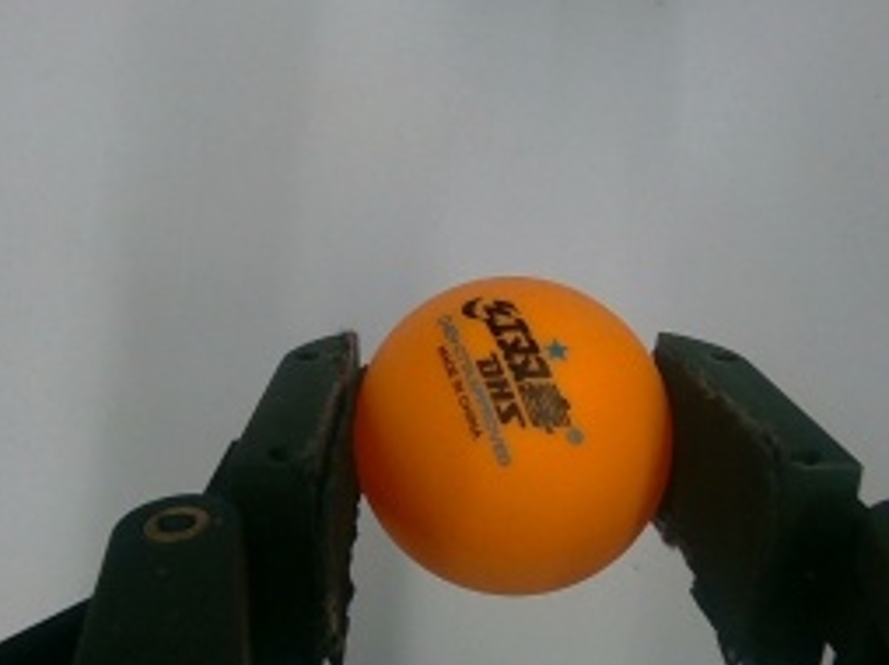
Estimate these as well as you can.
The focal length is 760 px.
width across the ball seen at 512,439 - 3 cm
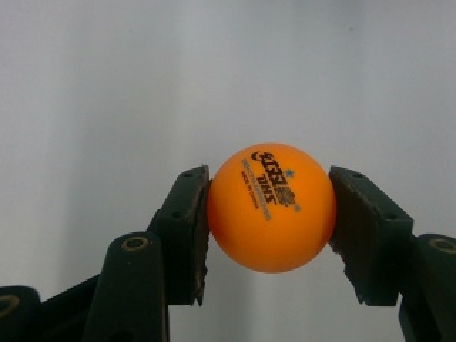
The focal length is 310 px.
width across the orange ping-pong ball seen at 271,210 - 3 cm
